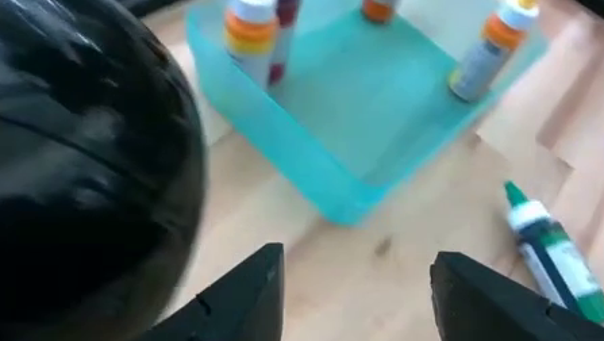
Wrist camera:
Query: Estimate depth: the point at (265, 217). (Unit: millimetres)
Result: 300
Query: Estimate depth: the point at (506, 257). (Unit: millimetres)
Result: 319
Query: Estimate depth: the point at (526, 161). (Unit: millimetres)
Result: 378
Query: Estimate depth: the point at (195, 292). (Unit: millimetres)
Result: 263
